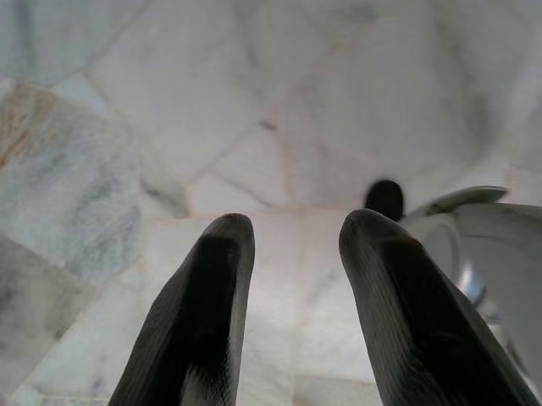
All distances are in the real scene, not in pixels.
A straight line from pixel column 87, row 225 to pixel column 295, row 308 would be 46.3 centimetres long.
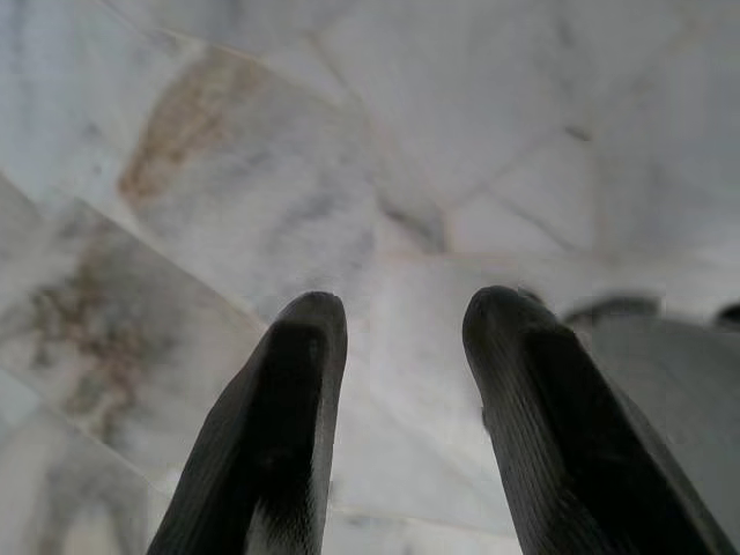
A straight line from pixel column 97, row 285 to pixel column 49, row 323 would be 11.8 centimetres long.
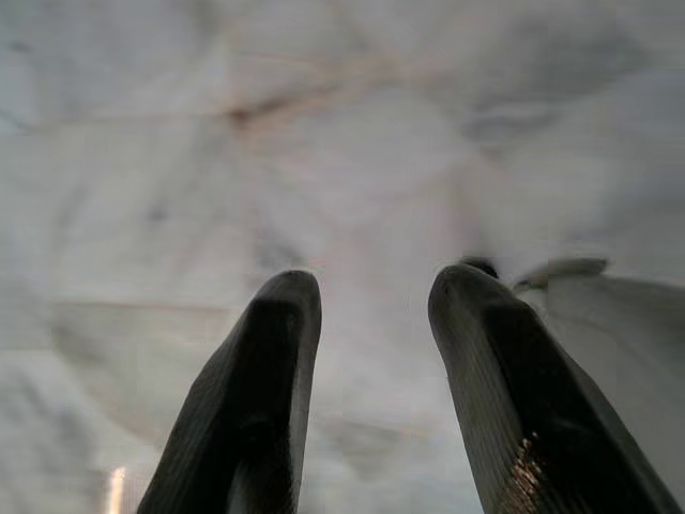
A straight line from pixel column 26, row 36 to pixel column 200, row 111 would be 39.6 centimetres long.
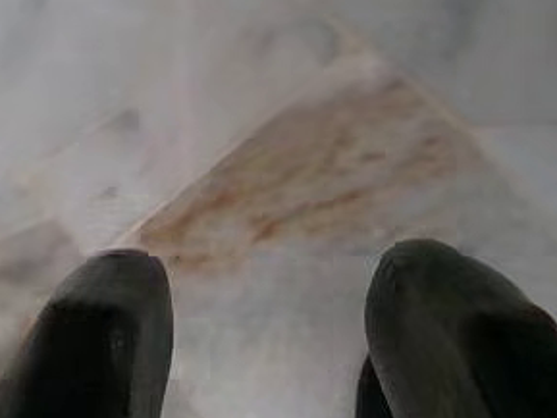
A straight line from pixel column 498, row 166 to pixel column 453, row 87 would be 7.8 centimetres long.
